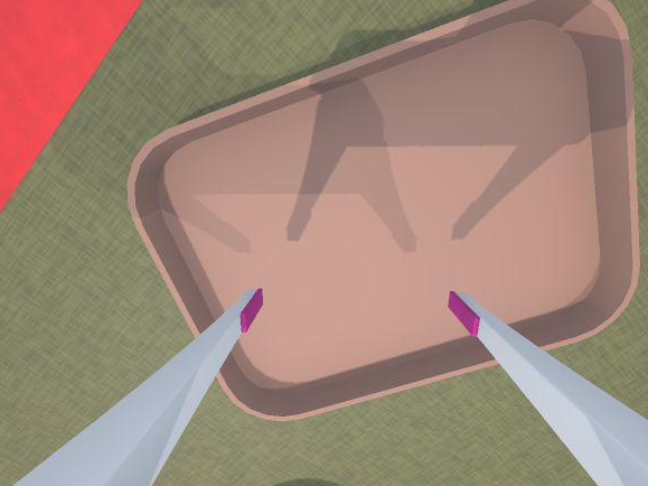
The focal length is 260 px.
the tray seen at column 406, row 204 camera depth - 0.180 meters
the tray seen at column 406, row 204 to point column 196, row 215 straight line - 0.145 meters
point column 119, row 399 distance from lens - 0.230 meters
